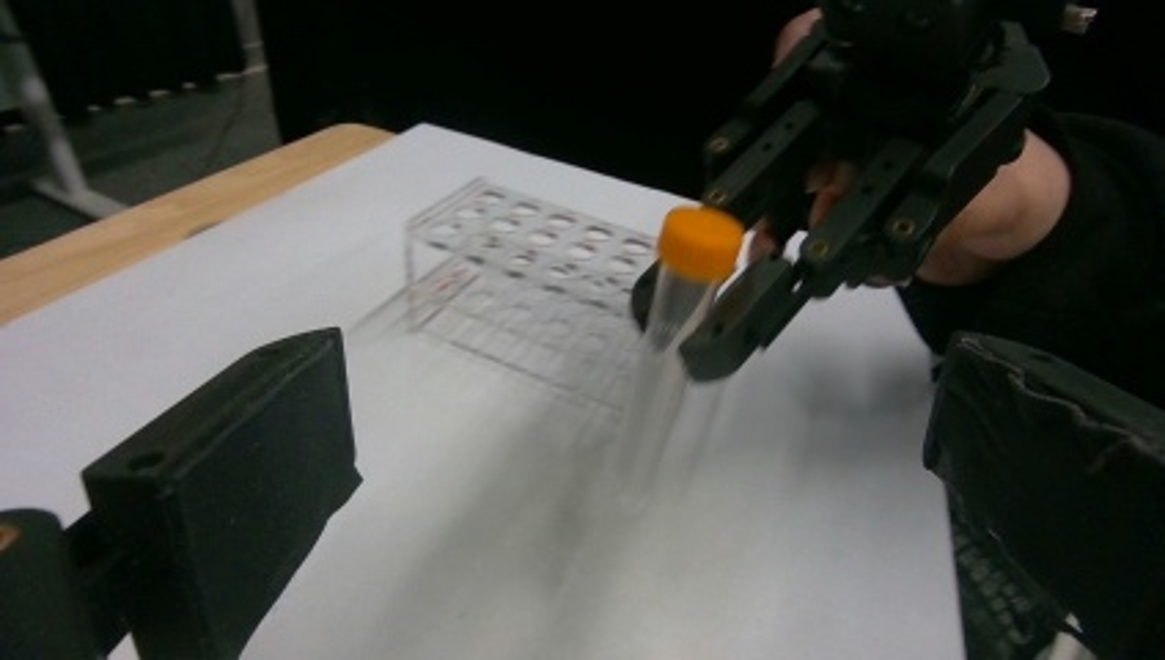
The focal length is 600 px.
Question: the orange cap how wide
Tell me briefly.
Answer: About 0.02 m.

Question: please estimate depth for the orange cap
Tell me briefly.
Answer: 0.15 m from the camera.

